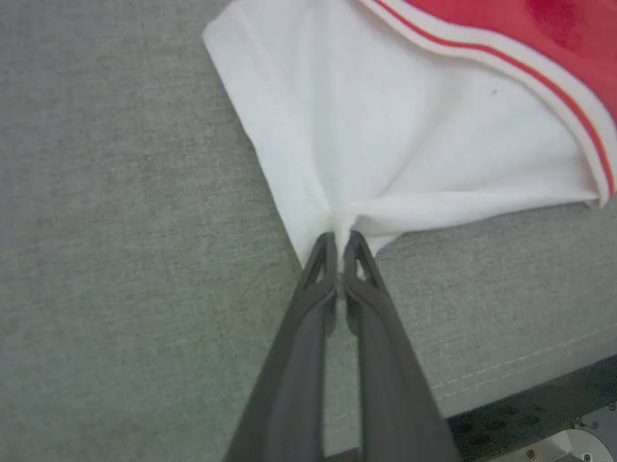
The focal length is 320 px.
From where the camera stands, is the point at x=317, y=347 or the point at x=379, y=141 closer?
the point at x=317, y=347
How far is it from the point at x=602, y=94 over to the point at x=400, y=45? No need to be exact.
84 millimetres
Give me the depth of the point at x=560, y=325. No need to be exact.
121 millimetres
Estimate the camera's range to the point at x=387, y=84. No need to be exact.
115 millimetres
